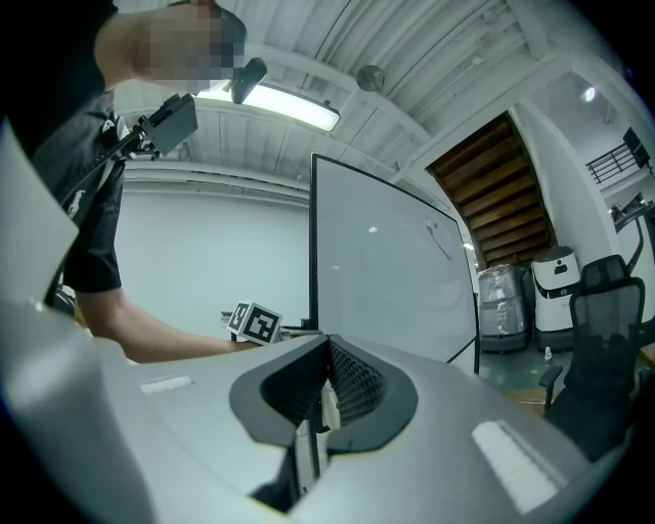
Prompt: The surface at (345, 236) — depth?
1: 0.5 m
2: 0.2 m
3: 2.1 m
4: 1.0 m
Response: 1

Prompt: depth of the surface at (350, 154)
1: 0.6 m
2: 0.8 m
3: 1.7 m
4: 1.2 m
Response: 3

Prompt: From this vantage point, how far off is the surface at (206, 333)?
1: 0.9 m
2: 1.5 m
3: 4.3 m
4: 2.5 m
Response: 2

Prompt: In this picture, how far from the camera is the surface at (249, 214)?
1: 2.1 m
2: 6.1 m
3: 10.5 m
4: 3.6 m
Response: 1

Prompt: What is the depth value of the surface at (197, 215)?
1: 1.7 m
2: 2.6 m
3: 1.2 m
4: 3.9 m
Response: 1

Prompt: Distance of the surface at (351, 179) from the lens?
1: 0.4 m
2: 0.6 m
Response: 2

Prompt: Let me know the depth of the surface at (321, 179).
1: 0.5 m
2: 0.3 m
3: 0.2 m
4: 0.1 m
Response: 1

